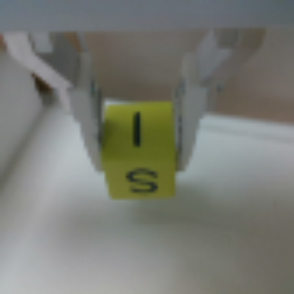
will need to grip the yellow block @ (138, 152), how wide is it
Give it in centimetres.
3.6 centimetres.

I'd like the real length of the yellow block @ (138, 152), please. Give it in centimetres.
5.5 centimetres.

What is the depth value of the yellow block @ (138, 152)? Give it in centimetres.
18.9 centimetres.

